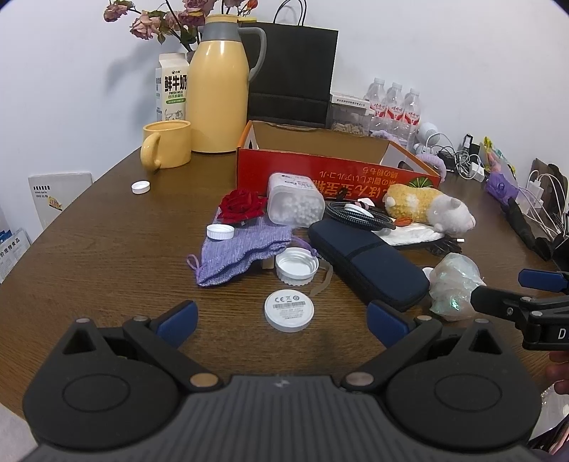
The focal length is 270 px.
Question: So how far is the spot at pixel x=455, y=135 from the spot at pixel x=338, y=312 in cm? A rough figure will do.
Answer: ~91 centimeters.

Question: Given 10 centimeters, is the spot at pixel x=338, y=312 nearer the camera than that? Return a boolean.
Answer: False

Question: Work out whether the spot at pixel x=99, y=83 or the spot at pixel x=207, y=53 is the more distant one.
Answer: The spot at pixel x=99, y=83.

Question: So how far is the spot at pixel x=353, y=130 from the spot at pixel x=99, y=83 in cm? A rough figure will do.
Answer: ~84 centimeters.

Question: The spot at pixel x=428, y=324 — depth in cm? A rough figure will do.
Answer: ~9 centimeters.

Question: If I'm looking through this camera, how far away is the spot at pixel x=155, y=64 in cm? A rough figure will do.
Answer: ~62 centimeters.

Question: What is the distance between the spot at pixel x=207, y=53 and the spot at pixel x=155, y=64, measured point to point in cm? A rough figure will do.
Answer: ~35 centimeters.

